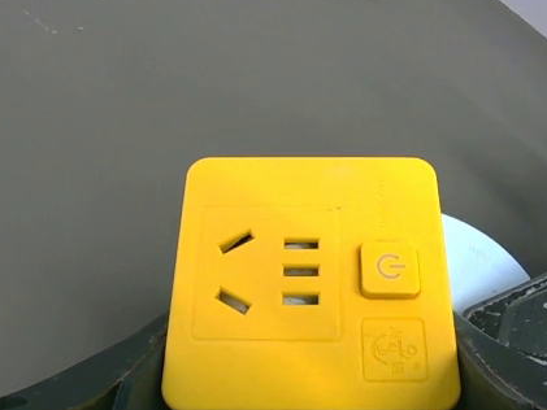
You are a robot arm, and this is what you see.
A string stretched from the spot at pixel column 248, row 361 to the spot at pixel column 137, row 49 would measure 20.6 centimetres.
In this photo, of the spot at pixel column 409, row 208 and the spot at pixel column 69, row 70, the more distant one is the spot at pixel column 69, row 70.
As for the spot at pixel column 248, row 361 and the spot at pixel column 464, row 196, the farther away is the spot at pixel column 464, row 196.
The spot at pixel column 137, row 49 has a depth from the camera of 26.3 centimetres.
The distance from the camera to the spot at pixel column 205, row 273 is 10.6 centimetres.
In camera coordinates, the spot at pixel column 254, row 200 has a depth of 11.3 centimetres.
